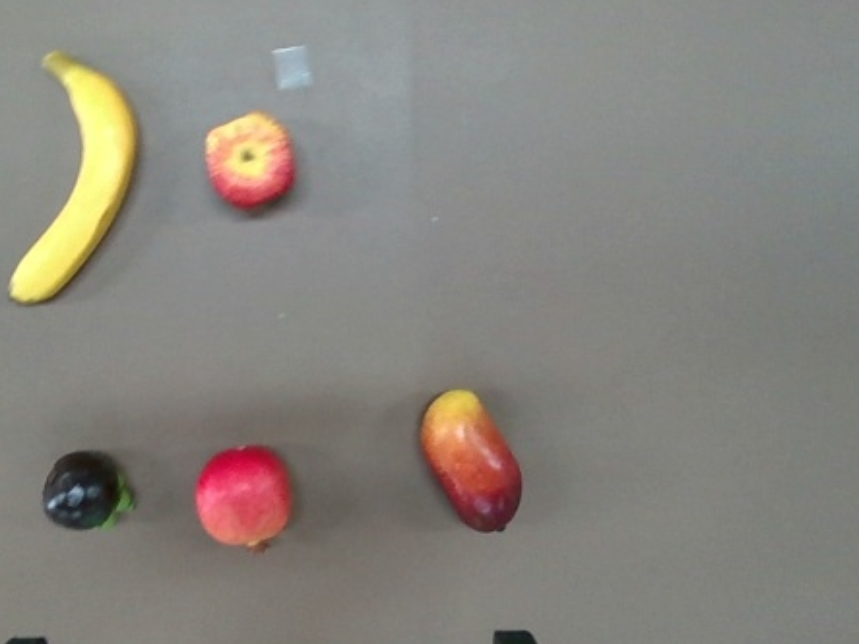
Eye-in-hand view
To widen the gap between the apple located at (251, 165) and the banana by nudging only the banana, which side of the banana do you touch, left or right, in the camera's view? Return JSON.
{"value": "right"}
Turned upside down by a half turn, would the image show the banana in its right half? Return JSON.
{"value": "yes"}
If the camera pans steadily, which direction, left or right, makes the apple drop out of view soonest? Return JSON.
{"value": "right"}
